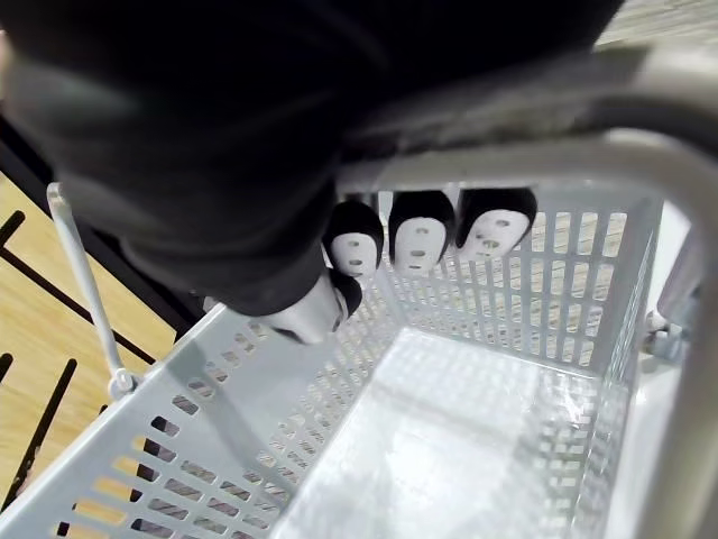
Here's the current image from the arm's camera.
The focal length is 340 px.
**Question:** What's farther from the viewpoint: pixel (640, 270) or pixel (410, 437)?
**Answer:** Pixel (410, 437), it's more distant.

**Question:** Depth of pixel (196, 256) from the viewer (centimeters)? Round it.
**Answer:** About 6 cm from the camera.

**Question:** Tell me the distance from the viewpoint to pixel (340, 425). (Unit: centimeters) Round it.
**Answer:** I'd estimate 33 cm.

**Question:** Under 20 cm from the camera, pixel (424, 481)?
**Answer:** No.

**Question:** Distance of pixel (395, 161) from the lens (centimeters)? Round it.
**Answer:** Roughly 6 cm.

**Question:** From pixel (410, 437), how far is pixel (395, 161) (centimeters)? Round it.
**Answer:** 29 cm or so.

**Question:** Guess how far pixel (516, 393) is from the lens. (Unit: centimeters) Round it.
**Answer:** That's 30 cm.

